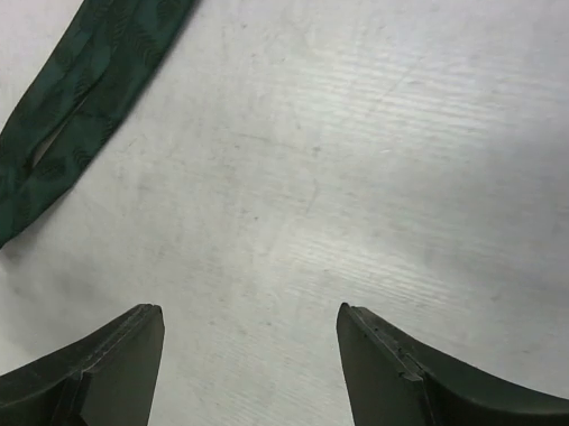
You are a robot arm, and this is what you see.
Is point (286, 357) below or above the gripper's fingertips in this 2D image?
below
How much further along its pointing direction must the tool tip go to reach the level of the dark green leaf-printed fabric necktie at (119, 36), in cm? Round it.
21
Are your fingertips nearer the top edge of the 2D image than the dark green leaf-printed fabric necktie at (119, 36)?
no
